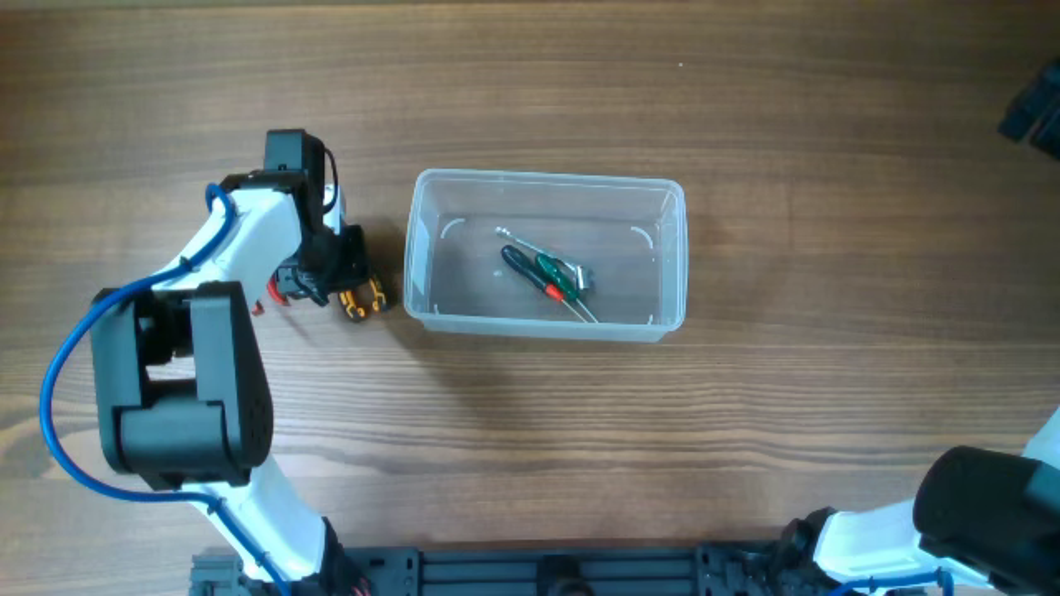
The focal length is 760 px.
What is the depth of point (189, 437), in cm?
47.8
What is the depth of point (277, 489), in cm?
60.1
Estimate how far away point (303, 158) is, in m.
0.756
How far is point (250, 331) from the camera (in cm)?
50.0
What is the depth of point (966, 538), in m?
0.458
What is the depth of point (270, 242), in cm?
61.0
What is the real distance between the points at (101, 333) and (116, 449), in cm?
7.4
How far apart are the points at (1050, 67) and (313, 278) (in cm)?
69.8
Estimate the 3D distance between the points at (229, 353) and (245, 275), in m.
0.092
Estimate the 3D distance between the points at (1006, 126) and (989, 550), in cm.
34.7
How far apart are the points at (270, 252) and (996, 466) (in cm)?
52.5
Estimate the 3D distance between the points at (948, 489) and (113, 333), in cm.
53.3
